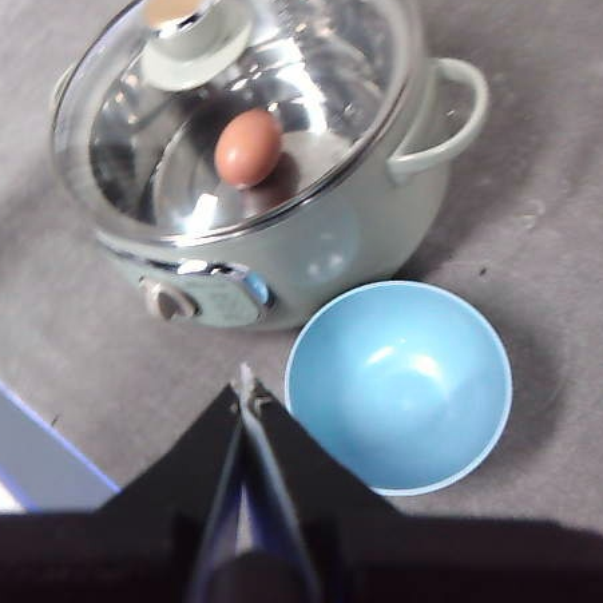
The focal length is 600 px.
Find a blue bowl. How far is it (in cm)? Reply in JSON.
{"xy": [400, 375], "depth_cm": 37.4}
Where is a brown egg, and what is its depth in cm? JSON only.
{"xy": [249, 147], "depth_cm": 40.2}
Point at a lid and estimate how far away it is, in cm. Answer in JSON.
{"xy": [308, 42], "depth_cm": 40.6}
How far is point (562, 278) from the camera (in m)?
0.376
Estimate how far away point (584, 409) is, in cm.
33.9
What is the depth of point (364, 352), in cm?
38.0
